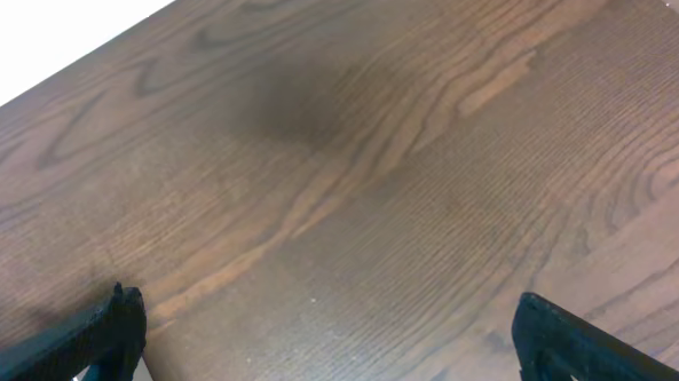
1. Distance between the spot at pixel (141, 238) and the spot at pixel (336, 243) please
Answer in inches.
8.2
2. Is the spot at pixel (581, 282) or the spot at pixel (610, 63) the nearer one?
spot at pixel (581, 282)
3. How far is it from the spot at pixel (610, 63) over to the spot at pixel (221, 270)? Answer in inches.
18.9
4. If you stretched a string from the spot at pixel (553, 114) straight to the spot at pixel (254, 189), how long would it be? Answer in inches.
13.1
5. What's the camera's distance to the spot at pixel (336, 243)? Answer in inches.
14.9
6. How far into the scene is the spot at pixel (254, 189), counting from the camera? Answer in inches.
15.6
